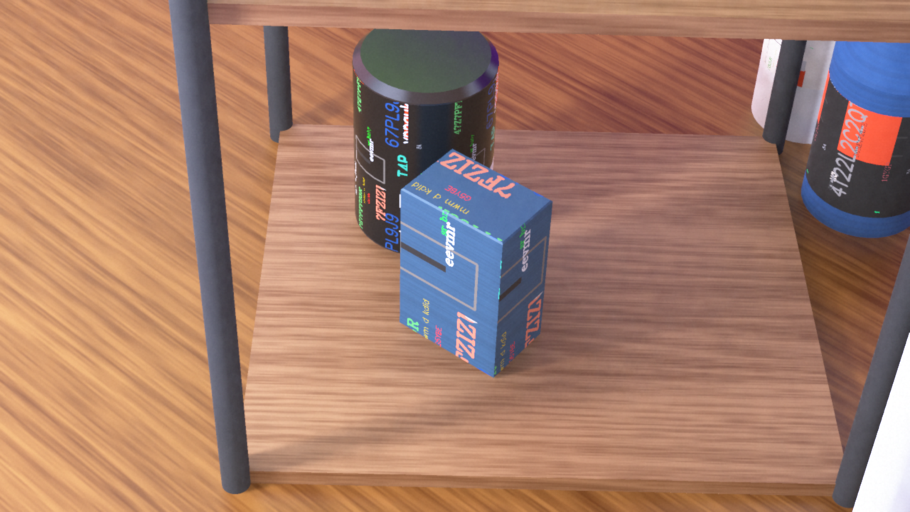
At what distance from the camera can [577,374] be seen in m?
0.807

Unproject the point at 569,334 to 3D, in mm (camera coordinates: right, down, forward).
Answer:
(58, 40, 827)

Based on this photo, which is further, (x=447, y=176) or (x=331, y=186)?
(x=331, y=186)

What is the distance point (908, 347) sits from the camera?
1.434 ft

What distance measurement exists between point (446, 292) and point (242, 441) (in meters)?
0.125

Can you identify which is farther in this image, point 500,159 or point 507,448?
point 500,159

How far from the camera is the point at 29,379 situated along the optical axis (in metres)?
0.806

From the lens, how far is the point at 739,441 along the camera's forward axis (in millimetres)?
778

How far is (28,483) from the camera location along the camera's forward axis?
2.490 ft

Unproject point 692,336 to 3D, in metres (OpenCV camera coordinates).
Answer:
(0.121, 0.041, 0.829)

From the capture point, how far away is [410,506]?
2.479 feet

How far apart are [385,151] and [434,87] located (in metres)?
0.045

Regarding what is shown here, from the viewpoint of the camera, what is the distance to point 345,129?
0.942 meters

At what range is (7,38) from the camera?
3.321 ft

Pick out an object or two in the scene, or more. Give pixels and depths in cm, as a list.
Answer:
- box (473,261): 76.2 cm

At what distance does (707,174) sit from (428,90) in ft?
0.678

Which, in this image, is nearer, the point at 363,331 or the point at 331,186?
the point at 363,331

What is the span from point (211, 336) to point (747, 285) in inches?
12.21
